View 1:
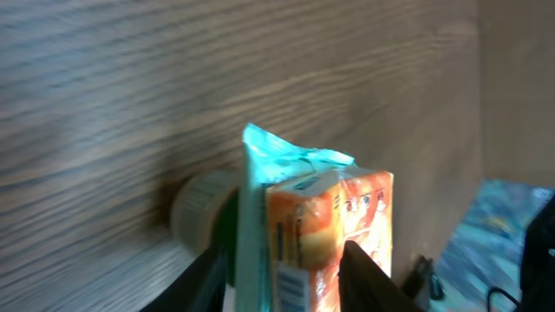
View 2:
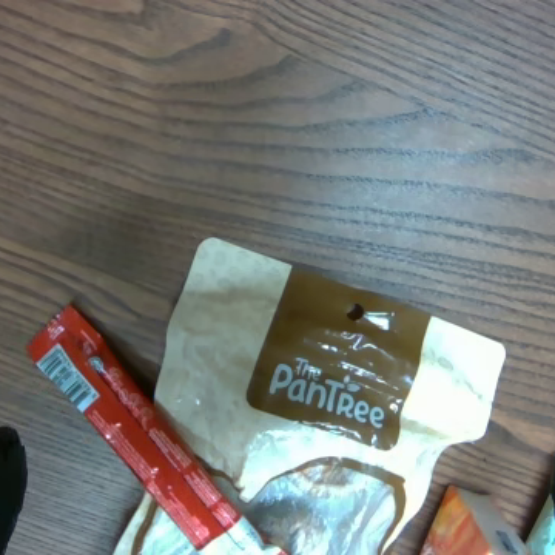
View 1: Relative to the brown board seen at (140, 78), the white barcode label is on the right in the image.
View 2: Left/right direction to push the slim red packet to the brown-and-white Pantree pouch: right.
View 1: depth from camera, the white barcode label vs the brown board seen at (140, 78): closer
